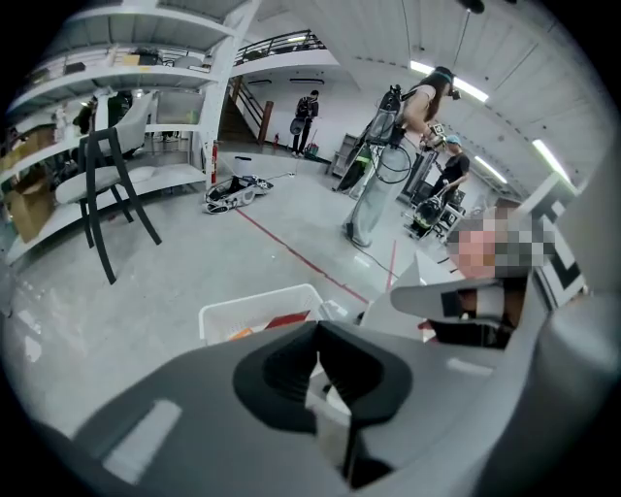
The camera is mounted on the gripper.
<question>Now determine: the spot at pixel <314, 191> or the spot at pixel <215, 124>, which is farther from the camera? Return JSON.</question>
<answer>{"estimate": "spot at pixel <314, 191>"}</answer>
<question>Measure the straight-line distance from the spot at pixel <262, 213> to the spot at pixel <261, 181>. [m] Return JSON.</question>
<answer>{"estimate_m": 0.55}</answer>
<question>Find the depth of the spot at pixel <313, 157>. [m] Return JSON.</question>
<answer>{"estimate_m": 3.82}</answer>
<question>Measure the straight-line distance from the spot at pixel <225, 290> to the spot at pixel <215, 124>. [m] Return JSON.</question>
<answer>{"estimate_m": 1.66}</answer>
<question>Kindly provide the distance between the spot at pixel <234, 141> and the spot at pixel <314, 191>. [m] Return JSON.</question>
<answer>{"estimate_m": 2.83}</answer>
